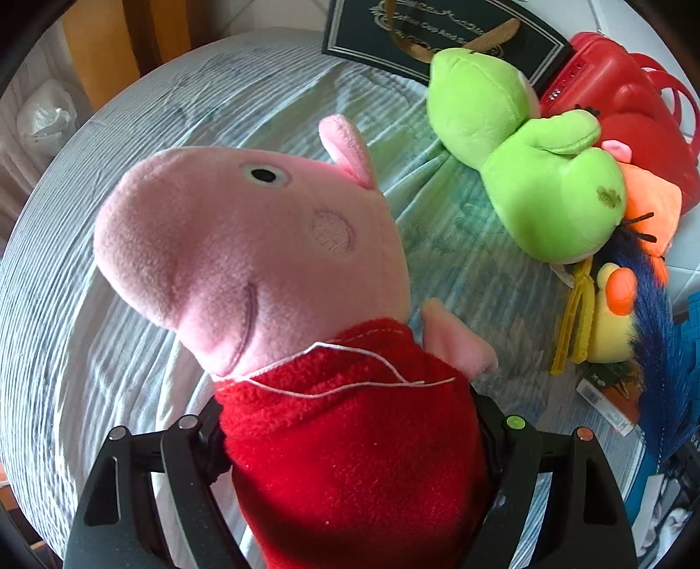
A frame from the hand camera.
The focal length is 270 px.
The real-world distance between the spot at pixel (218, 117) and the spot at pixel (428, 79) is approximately 9.8 in.
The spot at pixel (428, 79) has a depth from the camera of 9.5 in.
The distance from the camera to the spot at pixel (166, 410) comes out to 4.6 in.
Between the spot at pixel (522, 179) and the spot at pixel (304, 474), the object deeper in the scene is the spot at pixel (522, 179).
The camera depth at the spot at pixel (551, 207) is 5.4 in.
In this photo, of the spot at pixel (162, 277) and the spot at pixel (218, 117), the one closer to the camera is the spot at pixel (162, 277).
